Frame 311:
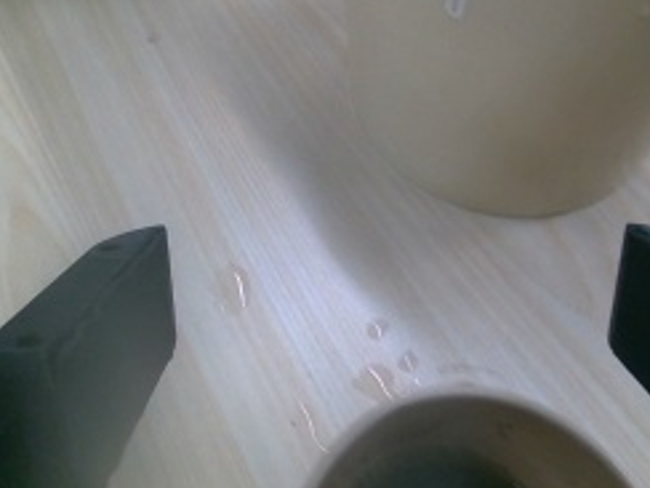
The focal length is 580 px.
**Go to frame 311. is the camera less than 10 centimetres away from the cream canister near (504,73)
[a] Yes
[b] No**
b

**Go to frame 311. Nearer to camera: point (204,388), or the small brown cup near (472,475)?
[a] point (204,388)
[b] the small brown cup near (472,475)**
b

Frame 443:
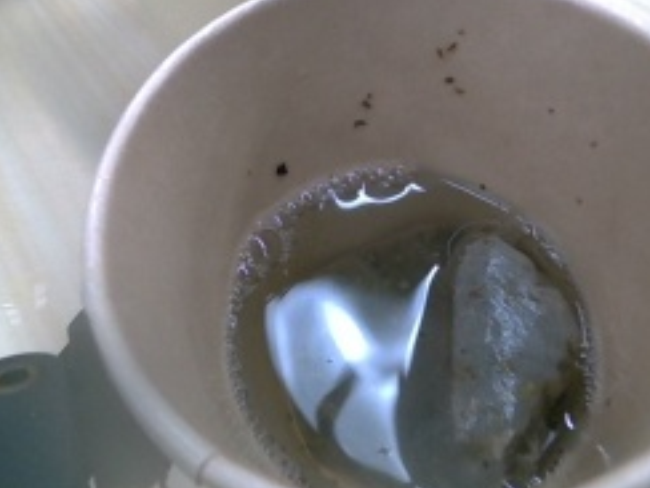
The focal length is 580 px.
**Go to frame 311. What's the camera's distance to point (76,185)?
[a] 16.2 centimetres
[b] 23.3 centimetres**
b

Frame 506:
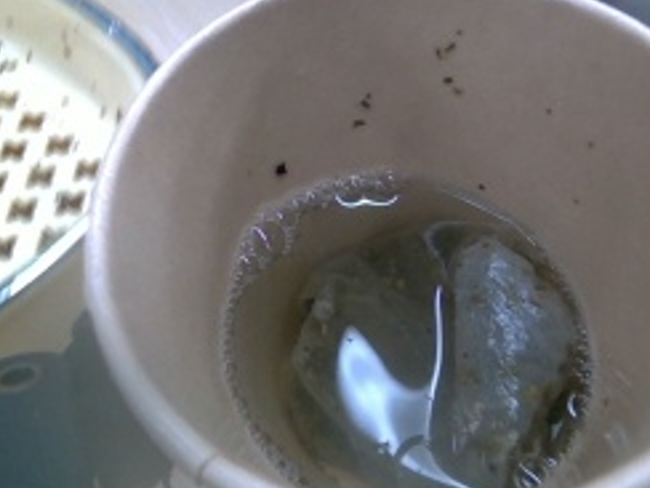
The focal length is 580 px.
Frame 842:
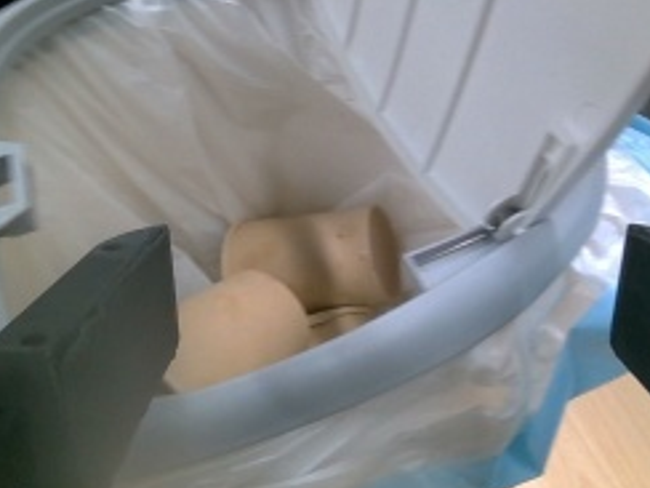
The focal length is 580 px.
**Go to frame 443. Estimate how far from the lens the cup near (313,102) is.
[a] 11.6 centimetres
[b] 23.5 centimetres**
a

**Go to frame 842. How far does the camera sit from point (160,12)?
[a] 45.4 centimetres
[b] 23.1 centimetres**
b

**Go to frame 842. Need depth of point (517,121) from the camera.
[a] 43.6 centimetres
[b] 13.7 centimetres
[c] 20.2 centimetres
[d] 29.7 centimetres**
b

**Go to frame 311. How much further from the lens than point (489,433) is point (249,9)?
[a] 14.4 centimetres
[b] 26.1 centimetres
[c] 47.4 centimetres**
a

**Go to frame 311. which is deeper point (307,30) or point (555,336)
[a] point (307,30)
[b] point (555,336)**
a

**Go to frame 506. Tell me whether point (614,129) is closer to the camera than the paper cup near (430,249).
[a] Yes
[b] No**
a

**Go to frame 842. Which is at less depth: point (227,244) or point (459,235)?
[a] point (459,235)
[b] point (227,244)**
a

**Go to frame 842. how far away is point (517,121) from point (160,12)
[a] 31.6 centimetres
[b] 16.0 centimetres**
b

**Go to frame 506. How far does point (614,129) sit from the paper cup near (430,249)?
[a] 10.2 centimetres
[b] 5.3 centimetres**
b

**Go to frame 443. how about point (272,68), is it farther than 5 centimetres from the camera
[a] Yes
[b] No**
a

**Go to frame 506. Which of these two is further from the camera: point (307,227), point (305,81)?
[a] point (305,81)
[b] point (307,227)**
b

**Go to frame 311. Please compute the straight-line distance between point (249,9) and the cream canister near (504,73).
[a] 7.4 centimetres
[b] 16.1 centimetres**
b

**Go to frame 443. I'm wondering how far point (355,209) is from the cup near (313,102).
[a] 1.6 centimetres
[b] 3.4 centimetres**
b

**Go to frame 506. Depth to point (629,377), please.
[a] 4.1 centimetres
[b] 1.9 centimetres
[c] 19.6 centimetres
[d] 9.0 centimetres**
d

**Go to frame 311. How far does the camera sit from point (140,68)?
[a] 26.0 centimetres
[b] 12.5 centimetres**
a

